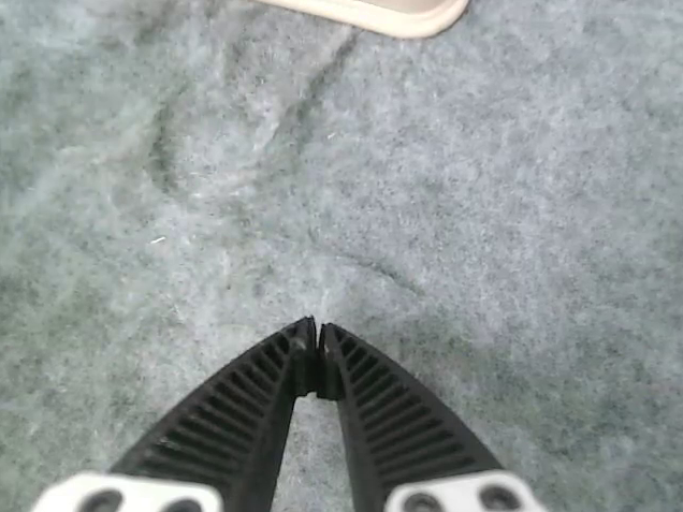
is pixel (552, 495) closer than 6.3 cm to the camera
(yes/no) No
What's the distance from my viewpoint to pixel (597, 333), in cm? 13.2
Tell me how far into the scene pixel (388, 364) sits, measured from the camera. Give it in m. 0.107
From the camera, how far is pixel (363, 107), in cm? 15.3
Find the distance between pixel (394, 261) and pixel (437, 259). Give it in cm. 1.2
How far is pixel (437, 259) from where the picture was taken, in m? 0.141
